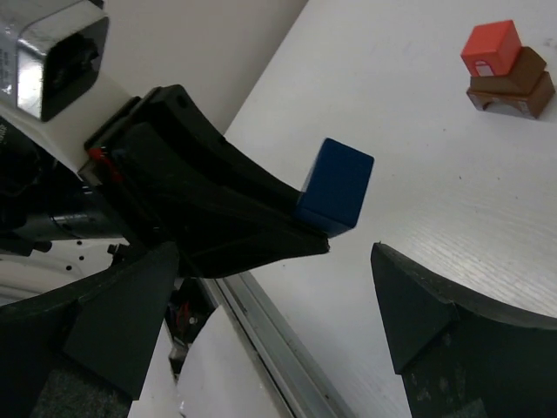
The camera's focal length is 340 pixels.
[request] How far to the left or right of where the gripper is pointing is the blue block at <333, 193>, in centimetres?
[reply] Something like 3.0 centimeters right.
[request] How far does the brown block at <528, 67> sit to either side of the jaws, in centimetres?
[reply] Around 20.2 centimeters right.
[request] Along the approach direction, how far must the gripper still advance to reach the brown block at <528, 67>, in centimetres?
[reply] 18.3 centimeters more.
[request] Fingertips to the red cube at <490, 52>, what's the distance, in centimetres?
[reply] Distance is 24.4 centimeters.
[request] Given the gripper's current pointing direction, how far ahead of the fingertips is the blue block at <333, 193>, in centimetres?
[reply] Estimated 3.6 centimeters.
